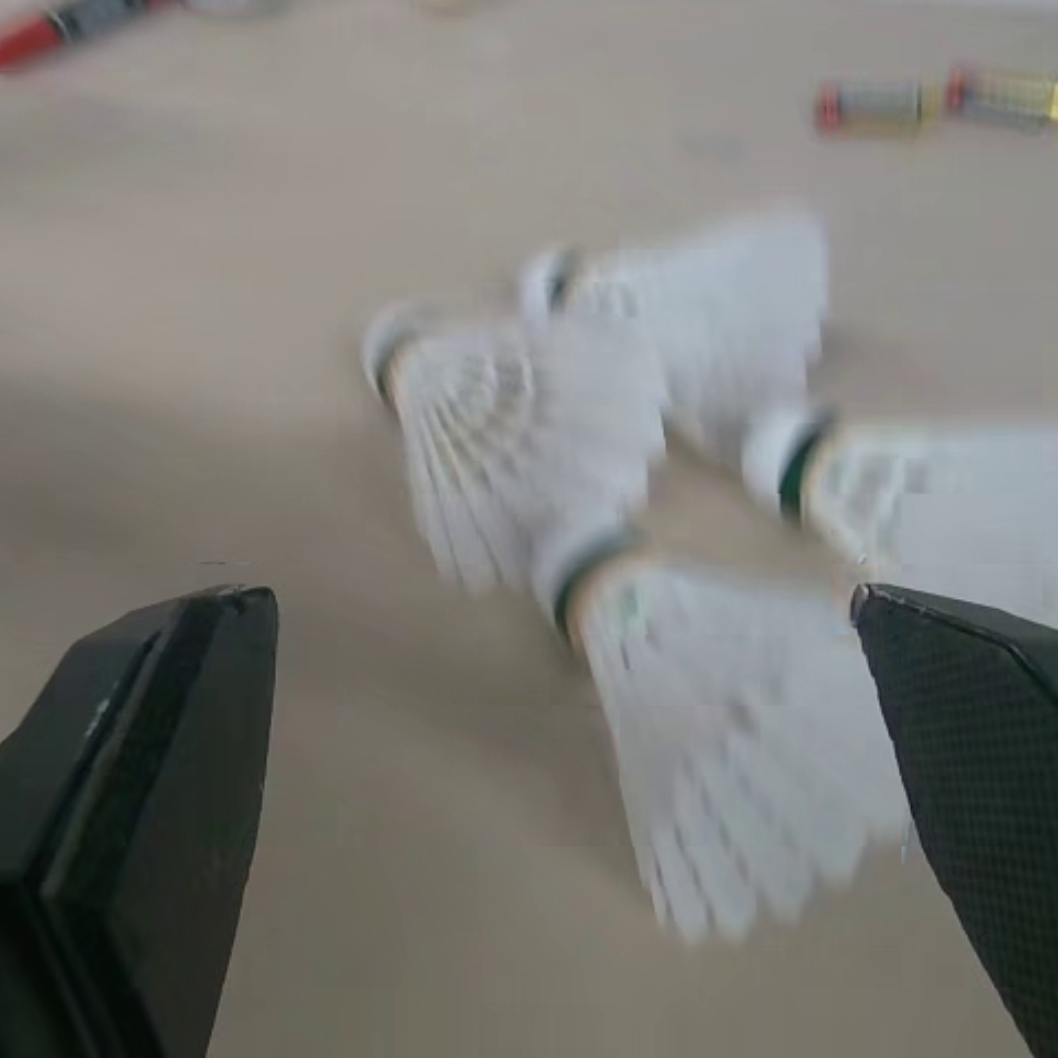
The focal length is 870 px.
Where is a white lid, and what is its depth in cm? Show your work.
Pixel: (779, 428)
Opposite edges: (750, 492), (793, 405)
Size in the image = √((793 − 750)² + (492 − 405)²) = 97 px
Real size ≈ 2.1 cm
Distance from the camera = focal length × real size ÷ size in the image = 870 × 2.1 ÷ 97 = 18.8 cm
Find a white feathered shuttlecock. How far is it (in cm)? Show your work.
Pixel: (754, 754)
Opposite edges: (677, 565), (803, 903)
Size in the image = √((803 − 677)² + (903 − 565)²) = 361 px
Real size ≈ 6.7 cm
Distance from the camera = focal length × real size ÷ size in the image = 870 × 6.7 ÷ 361 = 16.1 cm
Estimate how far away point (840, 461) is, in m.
0.179
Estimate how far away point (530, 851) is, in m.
0.141
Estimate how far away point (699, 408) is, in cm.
20.2
